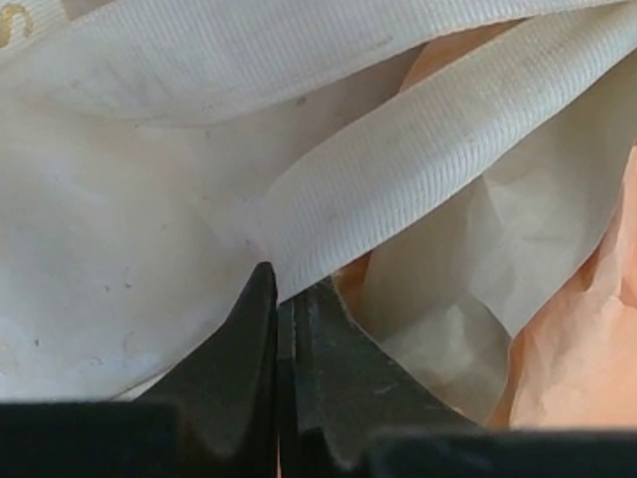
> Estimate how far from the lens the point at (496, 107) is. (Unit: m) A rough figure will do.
Somewhere near 0.12 meters.
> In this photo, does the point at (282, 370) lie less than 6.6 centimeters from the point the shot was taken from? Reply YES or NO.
NO.
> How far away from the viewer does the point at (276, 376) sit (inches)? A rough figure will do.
Depth: 4 inches.
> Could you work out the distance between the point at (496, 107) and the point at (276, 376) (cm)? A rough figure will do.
That's roughly 6 centimeters.
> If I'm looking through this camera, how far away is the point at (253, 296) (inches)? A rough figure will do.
5 inches or so.
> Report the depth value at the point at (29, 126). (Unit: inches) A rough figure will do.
Depth: 6 inches.
